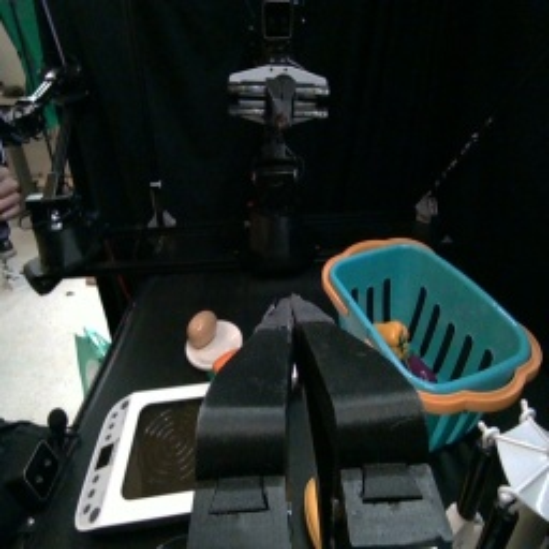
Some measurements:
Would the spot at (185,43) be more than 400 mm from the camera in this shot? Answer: Yes.
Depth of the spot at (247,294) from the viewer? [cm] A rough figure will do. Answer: 69 cm from the camera.
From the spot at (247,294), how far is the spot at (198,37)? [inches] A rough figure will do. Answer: Around 17 in, point to point.
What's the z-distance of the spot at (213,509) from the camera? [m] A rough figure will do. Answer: Roughly 0.07 m.
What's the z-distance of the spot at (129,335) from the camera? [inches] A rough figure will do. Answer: 24 in from the camera.
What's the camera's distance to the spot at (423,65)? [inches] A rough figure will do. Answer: It's about 31 in away.
